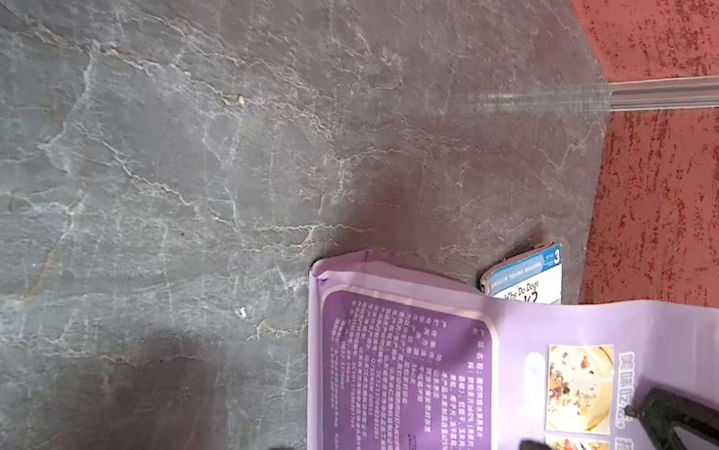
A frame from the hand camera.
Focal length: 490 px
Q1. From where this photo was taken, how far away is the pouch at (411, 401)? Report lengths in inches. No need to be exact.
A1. 10 inches

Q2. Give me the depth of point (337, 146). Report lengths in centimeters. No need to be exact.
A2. 31 centimeters

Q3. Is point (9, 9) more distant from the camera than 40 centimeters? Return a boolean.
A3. false

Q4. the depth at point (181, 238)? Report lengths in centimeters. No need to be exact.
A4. 24 centimeters

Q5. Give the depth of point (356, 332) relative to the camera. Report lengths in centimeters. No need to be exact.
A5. 28 centimeters

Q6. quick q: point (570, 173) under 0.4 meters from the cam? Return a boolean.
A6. false

